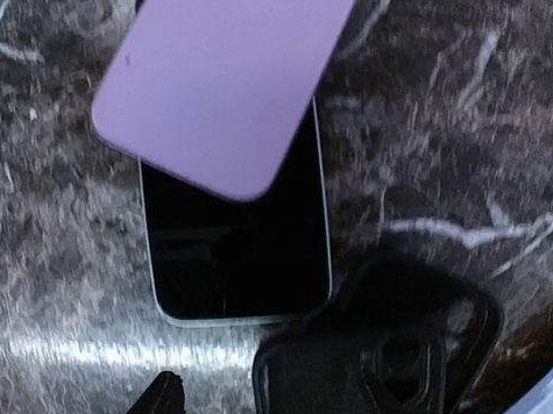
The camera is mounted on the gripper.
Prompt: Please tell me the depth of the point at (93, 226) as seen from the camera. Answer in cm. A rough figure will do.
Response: About 16 cm.

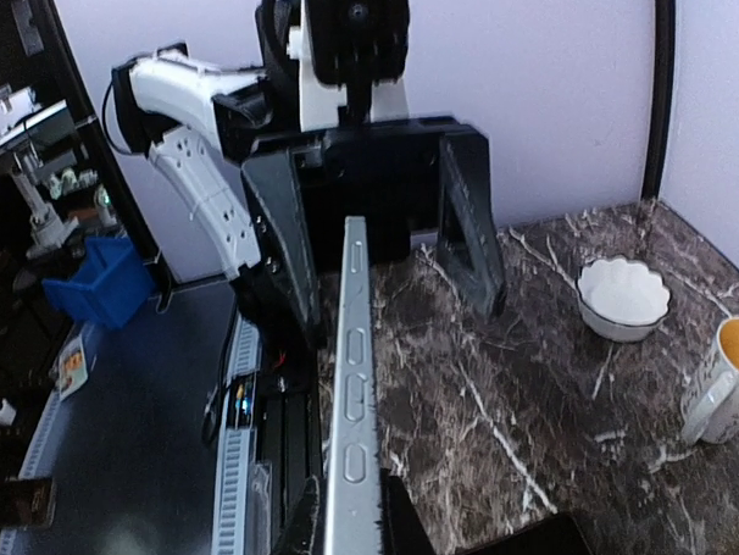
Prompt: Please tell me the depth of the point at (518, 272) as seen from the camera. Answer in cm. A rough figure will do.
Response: About 62 cm.

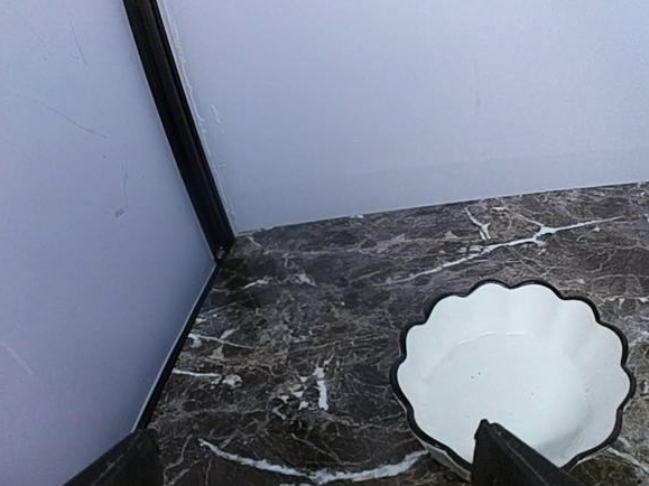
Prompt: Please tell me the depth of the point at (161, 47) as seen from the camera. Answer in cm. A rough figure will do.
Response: About 39 cm.

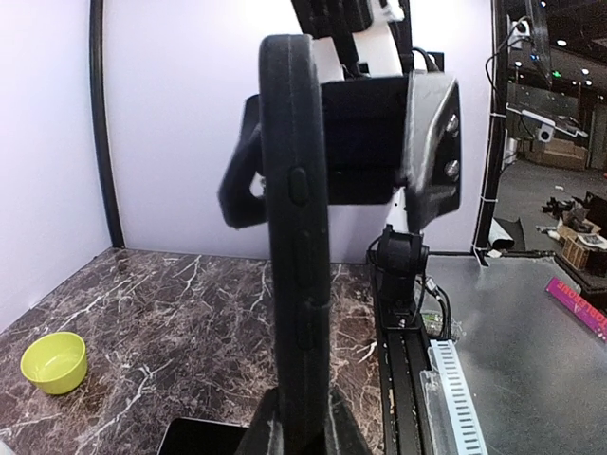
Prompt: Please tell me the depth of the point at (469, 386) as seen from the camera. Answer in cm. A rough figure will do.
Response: About 38 cm.

